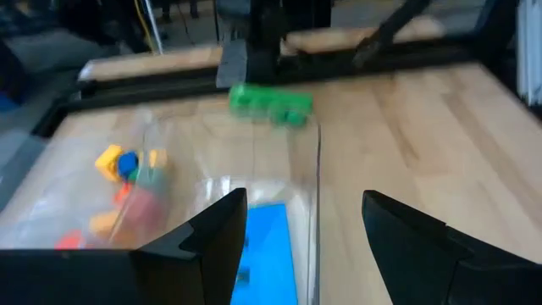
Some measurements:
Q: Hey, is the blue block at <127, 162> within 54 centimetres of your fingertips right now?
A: Yes
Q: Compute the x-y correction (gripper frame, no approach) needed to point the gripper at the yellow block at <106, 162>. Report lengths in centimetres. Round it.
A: Left by 22 centimetres; down by 7 centimetres
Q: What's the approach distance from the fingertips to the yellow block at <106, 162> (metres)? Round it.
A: 0.23 metres
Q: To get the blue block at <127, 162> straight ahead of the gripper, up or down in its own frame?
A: Down
